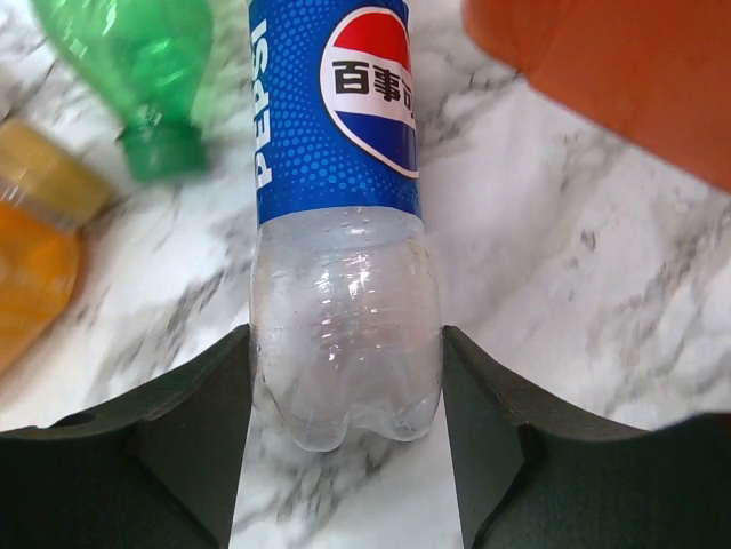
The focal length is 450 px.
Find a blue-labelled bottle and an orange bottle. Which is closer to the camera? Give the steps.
Blue-labelled bottle: pixel (346, 326), depth ≈ 12.5 cm
Orange bottle: pixel (51, 195), depth ≈ 15.8 cm
Comparison: 12.5 < 15.8
Closer: blue-labelled bottle
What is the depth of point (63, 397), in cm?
18.9
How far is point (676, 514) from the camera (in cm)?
4.1
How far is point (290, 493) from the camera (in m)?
0.182
